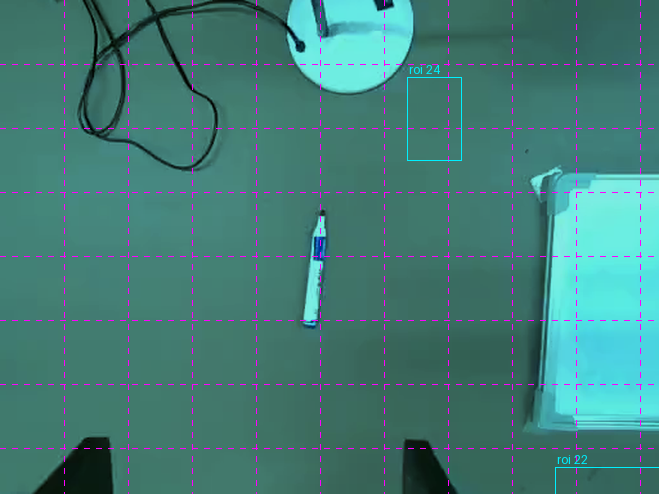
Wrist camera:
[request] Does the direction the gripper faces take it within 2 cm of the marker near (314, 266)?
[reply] nope
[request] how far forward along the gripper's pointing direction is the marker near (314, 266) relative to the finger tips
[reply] 42.7 cm
